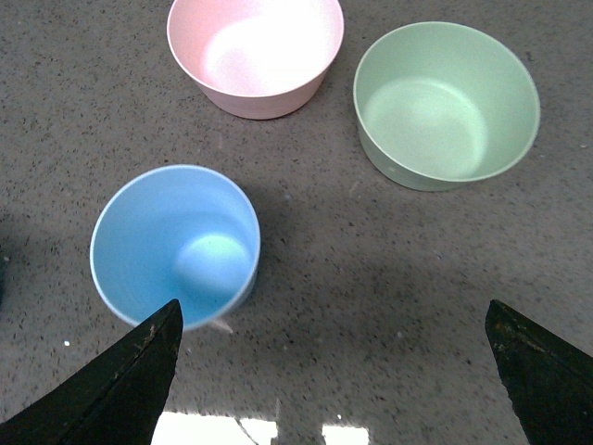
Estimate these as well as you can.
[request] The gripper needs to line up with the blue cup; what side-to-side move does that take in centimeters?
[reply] 8.2 cm left
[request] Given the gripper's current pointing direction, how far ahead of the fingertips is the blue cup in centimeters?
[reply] roughly 11.5 cm
